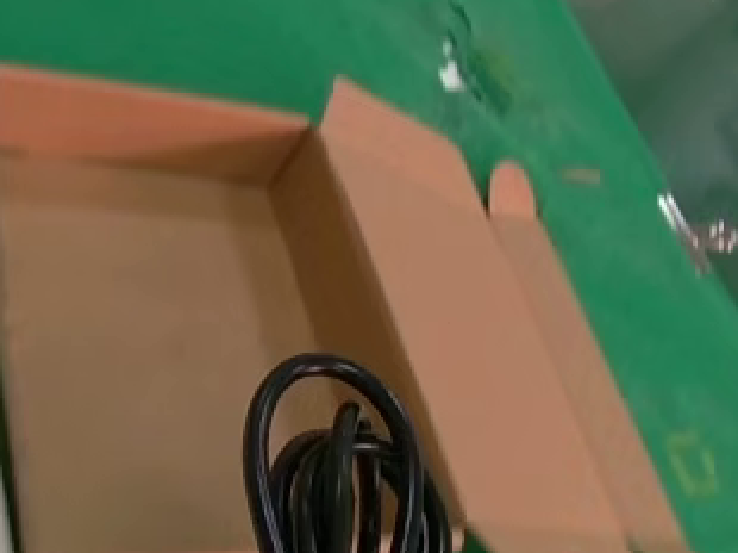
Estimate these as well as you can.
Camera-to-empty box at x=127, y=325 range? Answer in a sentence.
Looking through the camera, the empty box at x=127, y=325 is about 43.4 centimeters away.
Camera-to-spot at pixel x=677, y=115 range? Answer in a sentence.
Looking through the camera, the spot at pixel x=677, y=115 is about 283.8 centimeters away.
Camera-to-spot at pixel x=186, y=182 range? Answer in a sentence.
Looking through the camera, the spot at pixel x=186, y=182 is about 51.4 centimeters away.
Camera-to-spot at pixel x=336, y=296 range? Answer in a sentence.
Looking through the camera, the spot at pixel x=336, y=296 is about 49.3 centimeters away.
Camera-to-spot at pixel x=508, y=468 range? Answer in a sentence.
Looking through the camera, the spot at pixel x=508, y=468 is about 46.8 centimeters away.
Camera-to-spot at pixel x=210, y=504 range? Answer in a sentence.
Looking through the camera, the spot at pixel x=210, y=504 is about 40.3 centimeters away.
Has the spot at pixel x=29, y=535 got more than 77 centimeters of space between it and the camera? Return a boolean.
false
